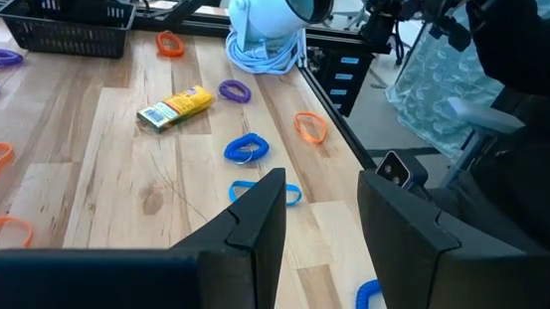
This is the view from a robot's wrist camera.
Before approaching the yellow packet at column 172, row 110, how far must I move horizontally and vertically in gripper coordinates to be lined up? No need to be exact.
left: 16 cm, down: 5 cm
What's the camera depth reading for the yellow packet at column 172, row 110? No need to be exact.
~40 cm
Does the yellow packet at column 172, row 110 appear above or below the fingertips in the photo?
above
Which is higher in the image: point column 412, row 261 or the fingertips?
the fingertips
